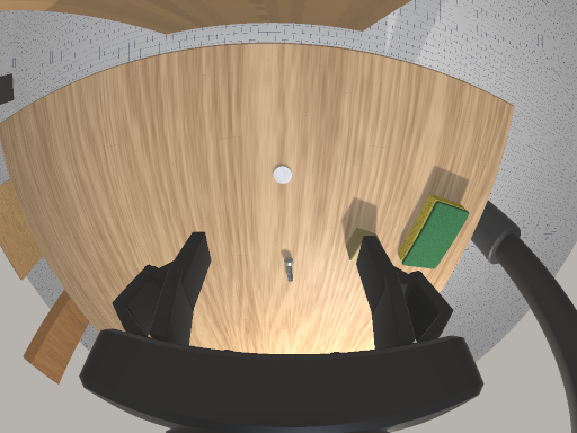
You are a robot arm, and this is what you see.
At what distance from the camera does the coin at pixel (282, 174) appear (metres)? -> 0.255 m
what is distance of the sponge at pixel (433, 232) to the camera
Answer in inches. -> 10.5 in
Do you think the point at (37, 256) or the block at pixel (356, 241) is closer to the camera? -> the block at pixel (356, 241)
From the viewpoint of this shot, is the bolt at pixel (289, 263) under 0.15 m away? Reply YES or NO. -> NO
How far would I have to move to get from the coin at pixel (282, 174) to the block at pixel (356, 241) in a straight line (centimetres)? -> 12.4 cm
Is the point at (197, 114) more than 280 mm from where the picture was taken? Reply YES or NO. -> NO
